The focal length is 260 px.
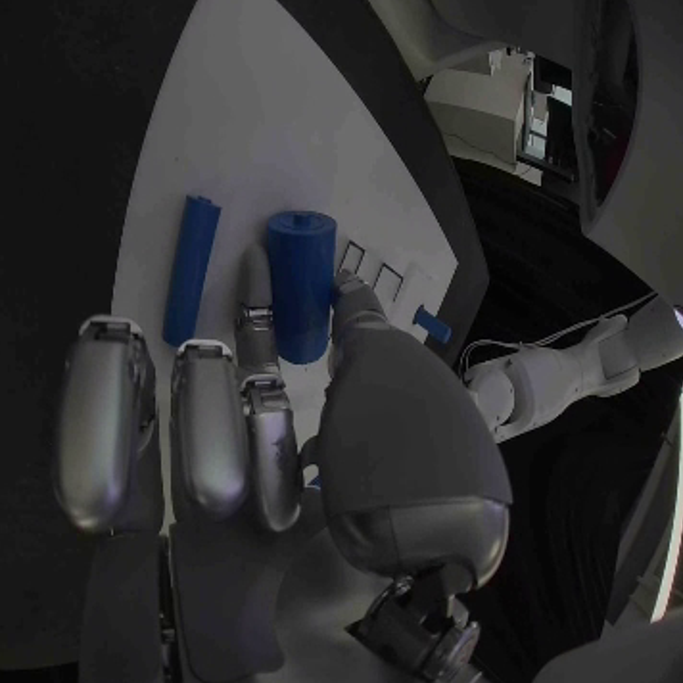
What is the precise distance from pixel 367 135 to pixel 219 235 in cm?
10.8

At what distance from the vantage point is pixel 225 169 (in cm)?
9.3

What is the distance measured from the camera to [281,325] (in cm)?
12.6

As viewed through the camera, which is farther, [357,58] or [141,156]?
[357,58]

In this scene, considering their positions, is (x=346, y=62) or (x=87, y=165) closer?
(x=87, y=165)

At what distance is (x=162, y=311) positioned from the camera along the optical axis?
0.096 m

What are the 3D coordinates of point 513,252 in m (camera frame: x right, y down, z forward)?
(0.922, -0.369, 1.201)

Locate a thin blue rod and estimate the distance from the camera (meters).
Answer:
[188, 263], 0.085 meters

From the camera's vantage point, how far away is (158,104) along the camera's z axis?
6.3 cm

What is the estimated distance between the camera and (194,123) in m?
0.076

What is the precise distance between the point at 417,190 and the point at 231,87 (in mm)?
177

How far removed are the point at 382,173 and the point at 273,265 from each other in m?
0.108

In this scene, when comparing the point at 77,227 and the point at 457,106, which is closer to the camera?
the point at 77,227

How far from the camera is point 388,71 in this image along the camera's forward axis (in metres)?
0.137

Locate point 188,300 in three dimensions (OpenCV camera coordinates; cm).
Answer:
(-6.0, -1.3, 9.0)

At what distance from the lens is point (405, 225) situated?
0.220m

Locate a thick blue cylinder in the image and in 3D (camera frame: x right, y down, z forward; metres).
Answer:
(300, 282), at (-0.018, -0.021, 0.115)

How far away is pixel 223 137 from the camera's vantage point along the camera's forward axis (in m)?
0.087

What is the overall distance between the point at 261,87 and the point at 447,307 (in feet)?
1.312
